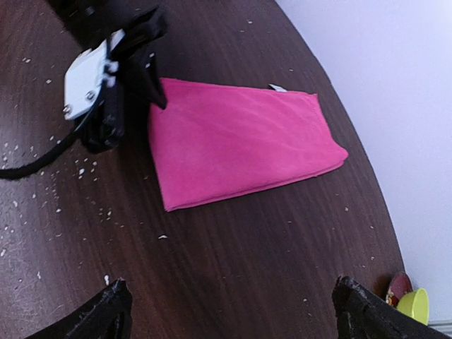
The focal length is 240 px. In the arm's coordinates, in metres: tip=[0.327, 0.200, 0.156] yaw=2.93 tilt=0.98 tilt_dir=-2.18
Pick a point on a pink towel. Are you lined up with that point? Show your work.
Pink towel: pixel (224, 141)
Spot straight below the gripper: (161, 284)
Offset right in the picture ~ 0.057 m
Offset up in the picture ~ 0.158 m
Picture right, in the arm's axes = (cos(yaw), sin(yaw)) = (cos(2.93), sin(2.93)) = (-0.978, 0.210)
Picture up, in the arm's axes = (-sin(yaw), cos(yaw)) = (-0.210, -0.978)
Move = offset right * picture right + offset up * picture up = 0.057 * (-0.978, 0.210) + 0.158 * (-0.210, -0.978) = (-0.089, -0.143) m
Target = tip + move = (0.327, 0.200) + (-0.089, -0.143) = (0.238, 0.057) m
Distance to move = sqrt((-0.089)**2 + (-0.143)**2) = 0.168 m
Lined up (within 0.02 m)? 0.168 >= 0.02, so no
